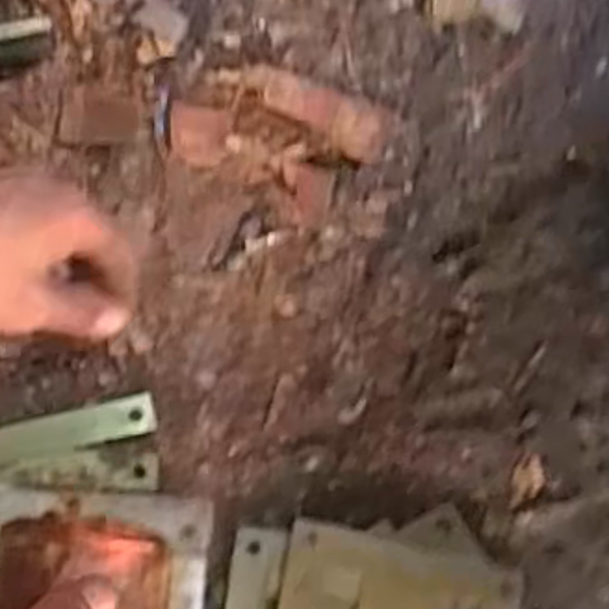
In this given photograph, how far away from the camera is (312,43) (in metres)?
0.631

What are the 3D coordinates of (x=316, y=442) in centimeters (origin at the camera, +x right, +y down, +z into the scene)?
(0.5, 7.2, 59.2)

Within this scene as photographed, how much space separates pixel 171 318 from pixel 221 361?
35 millimetres

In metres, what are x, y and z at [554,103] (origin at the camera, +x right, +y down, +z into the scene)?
(0.136, -0.111, 0.635)

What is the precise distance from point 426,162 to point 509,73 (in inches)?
2.75

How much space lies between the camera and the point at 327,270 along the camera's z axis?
61.4 cm

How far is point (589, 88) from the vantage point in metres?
0.638

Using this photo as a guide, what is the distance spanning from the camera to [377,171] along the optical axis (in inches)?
24.40

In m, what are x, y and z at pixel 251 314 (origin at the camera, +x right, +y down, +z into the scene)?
(-0.030, 0.005, 0.609)

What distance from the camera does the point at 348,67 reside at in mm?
629

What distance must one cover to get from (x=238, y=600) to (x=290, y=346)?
0.453 feet

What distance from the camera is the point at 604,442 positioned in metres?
0.601

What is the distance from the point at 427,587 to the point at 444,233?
18.8cm

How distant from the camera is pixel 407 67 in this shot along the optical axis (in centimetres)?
63.3

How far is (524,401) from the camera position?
1.966 feet

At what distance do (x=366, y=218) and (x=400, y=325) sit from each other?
0.202ft

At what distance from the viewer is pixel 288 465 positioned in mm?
587

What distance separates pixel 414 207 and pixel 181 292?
0.445 ft
